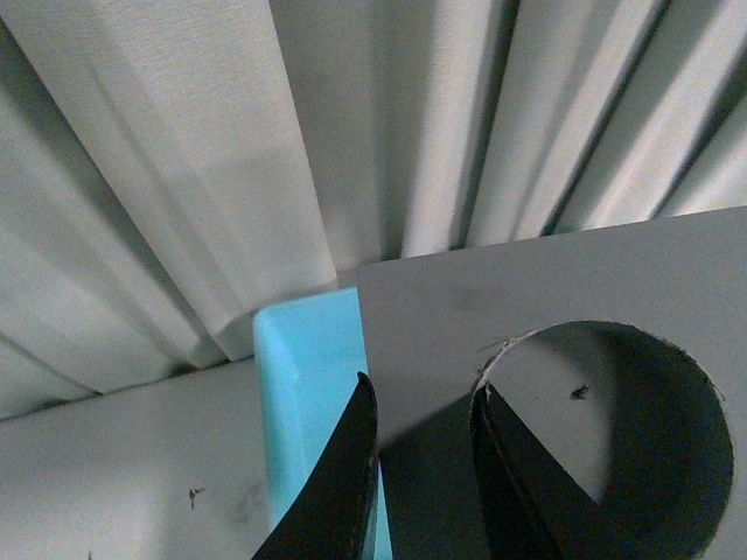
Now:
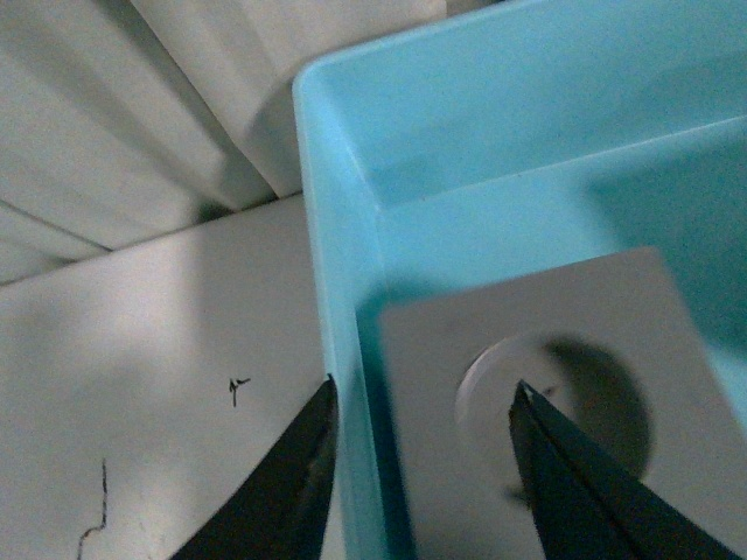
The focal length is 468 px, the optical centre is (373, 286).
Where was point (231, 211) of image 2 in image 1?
[196, 369]
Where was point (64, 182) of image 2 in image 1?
[95, 356]
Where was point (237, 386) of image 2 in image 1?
[195, 494]
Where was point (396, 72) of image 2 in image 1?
[308, 309]
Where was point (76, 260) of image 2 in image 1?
[71, 401]
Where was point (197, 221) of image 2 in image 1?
[169, 376]
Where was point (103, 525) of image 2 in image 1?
out of view
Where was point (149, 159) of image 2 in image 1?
[154, 343]
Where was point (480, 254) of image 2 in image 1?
hidden
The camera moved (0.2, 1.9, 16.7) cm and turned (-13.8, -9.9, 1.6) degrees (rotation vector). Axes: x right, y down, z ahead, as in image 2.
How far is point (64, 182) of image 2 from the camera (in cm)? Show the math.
In image 1: (95, 356)
Lens distortion: small
Without the rotation = (95, 356) rotated by (13.8, 9.9, -1.6) degrees = (197, 247)
Shift in x = 197 - 64 = 133 px
Pixels from centre = 197 - 373 = -176 px
Depth = (focal length · move right - pixels from centre · move ahead) / shift = (468 · 0.2 - (-176) · 16.7) / 133 = (93.6 - (-2939.2)) / 133 = 3032.8 / 133 = 22.8 cm
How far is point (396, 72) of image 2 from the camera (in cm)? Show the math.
In image 1: (308, 309)
Lens distortion: small
Without the rotation = (308, 309) rotated by (13.8, 9.9, -1.6) degrees = (388, 196)
Shift in y = 196 - 72 = 124 px
Pixels from centre = 196 - 286 = -90 px
Depth = (focal length · move down - pixels from centre · move ahead) / shift = (468 · 1.9 - (-90) · 16.7) / 124 = (889.2 - (-1503)) / 124 = 2392.2 / 124 = 19.3 cm
